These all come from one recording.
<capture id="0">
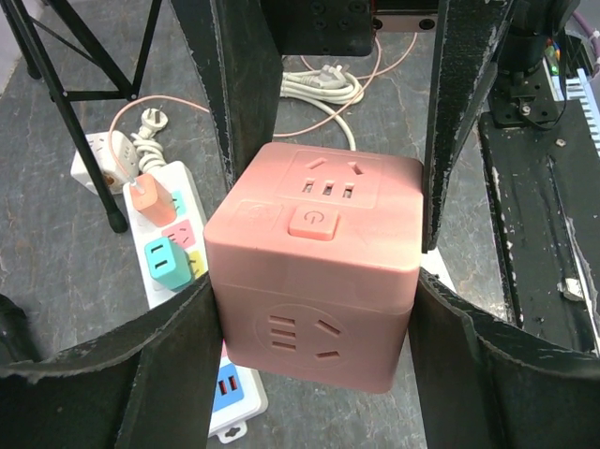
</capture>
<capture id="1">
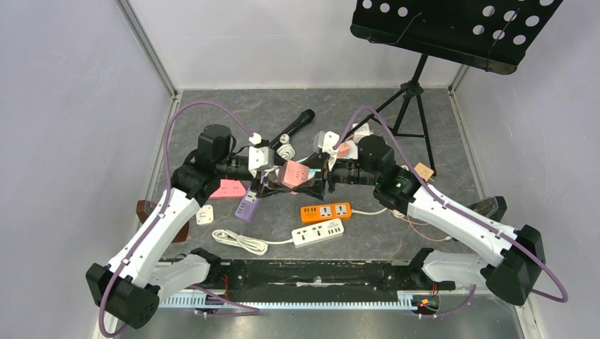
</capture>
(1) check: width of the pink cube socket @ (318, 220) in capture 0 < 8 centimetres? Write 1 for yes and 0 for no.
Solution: 1
